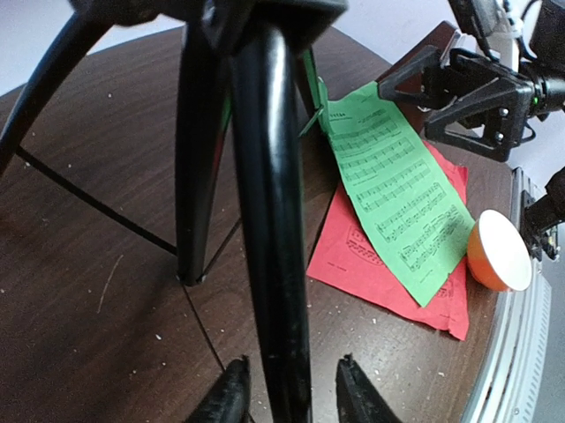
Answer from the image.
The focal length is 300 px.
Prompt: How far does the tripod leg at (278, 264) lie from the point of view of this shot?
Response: 5.8 cm

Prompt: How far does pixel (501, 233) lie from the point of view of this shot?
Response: 34.5 cm

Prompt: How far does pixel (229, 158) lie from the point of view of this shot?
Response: 32.0 cm

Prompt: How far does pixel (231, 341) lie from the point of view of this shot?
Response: 22.0 cm

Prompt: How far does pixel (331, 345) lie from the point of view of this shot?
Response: 24.3 cm

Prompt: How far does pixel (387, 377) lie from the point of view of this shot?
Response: 24.0 cm

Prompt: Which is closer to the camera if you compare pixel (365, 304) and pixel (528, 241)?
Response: pixel (365, 304)

